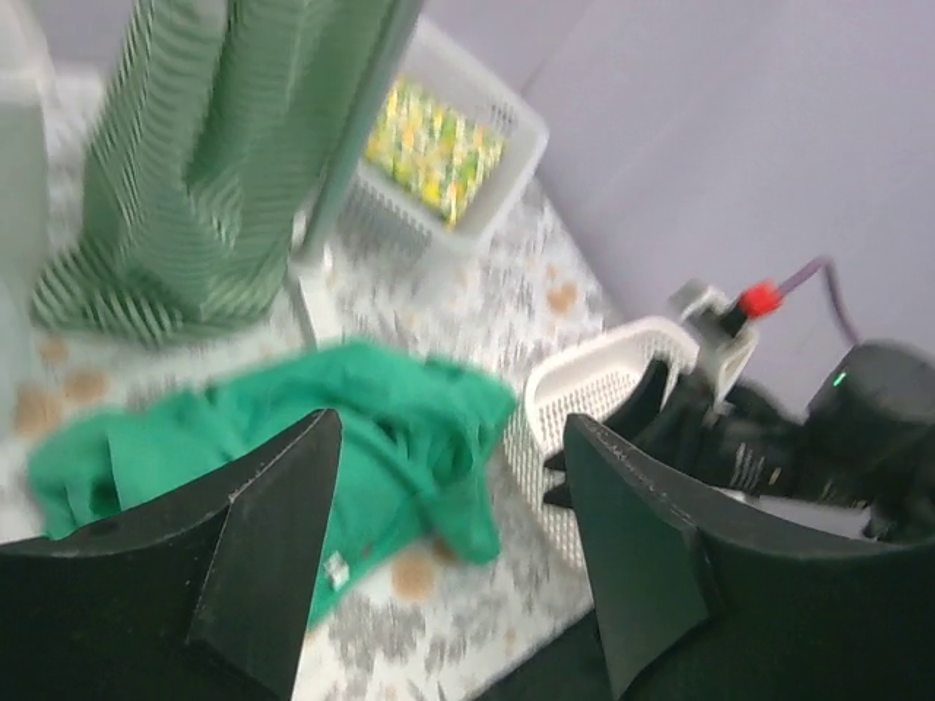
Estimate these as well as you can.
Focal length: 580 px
<question>How far do the fingertips need to slide left or right to match up with the fabric @ (231, 94)?</question>
<answer>My estimate is 0.121 m to the left.</answer>
<question>How much farther forward along the gripper's axis is the fabric @ (231, 94) than the fingertips?</question>
<answer>0.222 m in the pointing direction.</answer>
